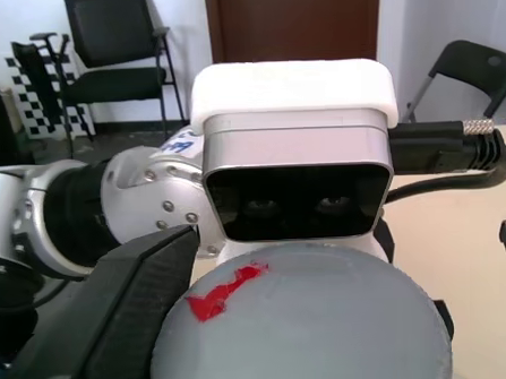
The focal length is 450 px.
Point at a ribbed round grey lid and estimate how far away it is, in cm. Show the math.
Position in the image: (300, 364)
Edge pixels: (153, 361), (451, 361)
Size in the image = 451 − 153 = 298 px
Real size ≈ 4.8 cm
Depth = focal length × real size / size in the image = 450 × 4.8 / 298 = 7.2 cm
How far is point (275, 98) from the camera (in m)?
0.10
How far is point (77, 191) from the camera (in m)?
0.22
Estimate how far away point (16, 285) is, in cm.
24.2
